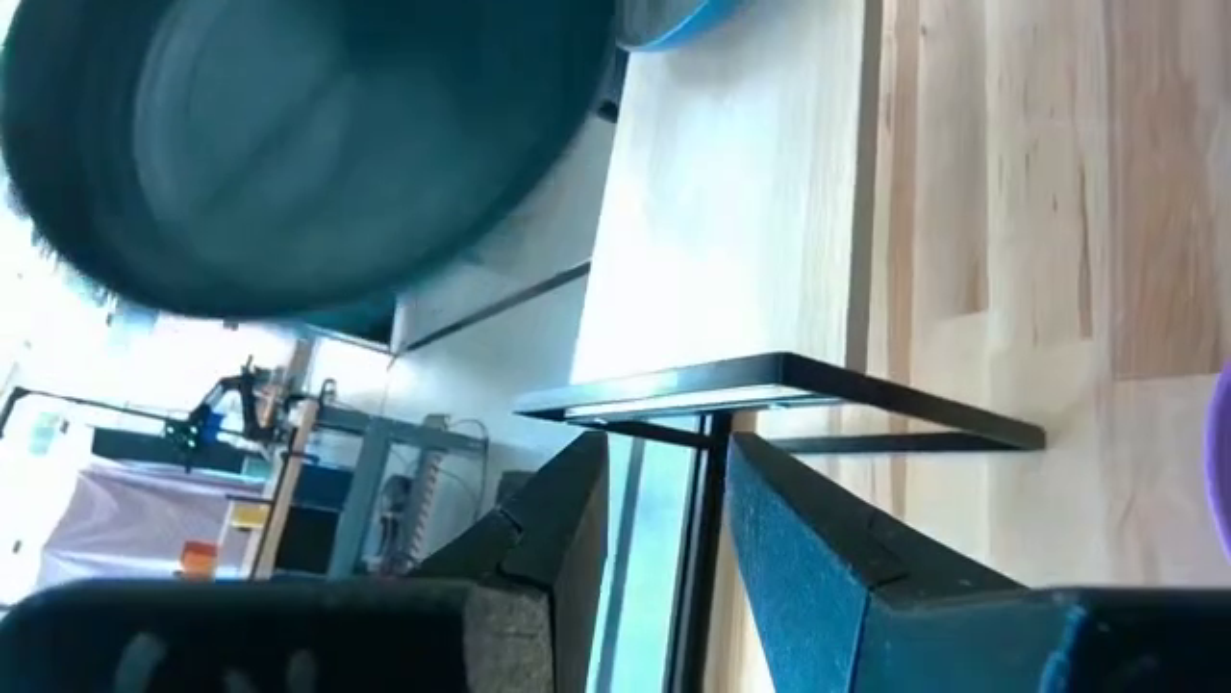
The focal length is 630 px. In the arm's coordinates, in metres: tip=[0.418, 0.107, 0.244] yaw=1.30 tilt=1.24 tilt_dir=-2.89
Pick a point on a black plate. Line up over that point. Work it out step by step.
Black plate: pixel (289, 156)
Going straight down, the gripper lands at: (1221, 627)
Gap right in the image ≈ -0.102 m
Gap up in the image ≈ 0.133 m
Image right, in the arm's axes = (cos(yaw), sin(yaw)) = (cos(1.30), sin(1.30)) = (0.267, 0.964)
Image up, in the arm's axes = (-sin(yaw), cos(yaw)) = (-0.964, 0.267)
Move = gap right · image right + gap up · image up = -0.102 · (0.267, 0.964) + 0.133 · (-0.964, 0.267) = (-0.155, -0.063) m
Goal = tip + move = (0.418, 0.107) + (-0.155, -0.063) = (0.263, 0.044) m
Distance to move = √((-0.155)² + (-0.063)²) = 0.167 m
Lined up already (within 0.02 m)? 0.167 ≥ 0.02, so no
